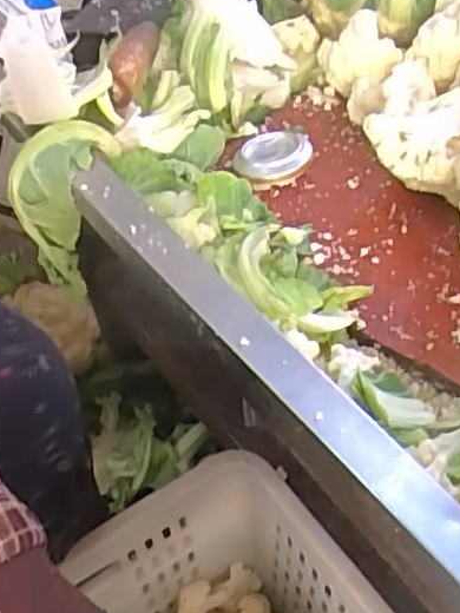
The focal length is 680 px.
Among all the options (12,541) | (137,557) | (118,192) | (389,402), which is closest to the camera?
(12,541)

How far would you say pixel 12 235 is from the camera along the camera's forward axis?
2.834 feet

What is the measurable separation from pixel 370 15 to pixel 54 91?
26.9 centimetres

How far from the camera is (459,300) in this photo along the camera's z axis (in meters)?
0.456

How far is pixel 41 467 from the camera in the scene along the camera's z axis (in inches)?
15.18

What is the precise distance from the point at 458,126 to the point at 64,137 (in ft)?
0.947

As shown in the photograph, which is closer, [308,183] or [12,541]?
[12,541]

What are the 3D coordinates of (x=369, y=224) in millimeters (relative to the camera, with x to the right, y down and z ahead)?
(105, -60, 514)

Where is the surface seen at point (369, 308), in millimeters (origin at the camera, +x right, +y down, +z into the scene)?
(93, 2, 449)

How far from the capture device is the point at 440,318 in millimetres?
445

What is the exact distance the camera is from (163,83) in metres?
0.600

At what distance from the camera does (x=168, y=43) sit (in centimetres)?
60.6

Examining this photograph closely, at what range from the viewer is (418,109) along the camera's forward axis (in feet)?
1.626

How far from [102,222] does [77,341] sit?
424 millimetres

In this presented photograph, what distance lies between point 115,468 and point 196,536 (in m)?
0.228

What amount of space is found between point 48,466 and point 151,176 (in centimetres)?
25.0

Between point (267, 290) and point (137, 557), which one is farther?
point (137, 557)

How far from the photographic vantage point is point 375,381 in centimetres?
40.9

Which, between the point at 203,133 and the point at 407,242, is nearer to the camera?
the point at 407,242

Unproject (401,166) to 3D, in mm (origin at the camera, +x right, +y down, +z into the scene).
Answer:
(122, -98, 489)

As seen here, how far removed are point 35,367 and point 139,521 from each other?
0.207 meters

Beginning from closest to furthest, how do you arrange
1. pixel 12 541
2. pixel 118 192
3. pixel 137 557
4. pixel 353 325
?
1. pixel 12 541
2. pixel 353 325
3. pixel 118 192
4. pixel 137 557

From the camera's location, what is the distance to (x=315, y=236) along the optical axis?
0.502m
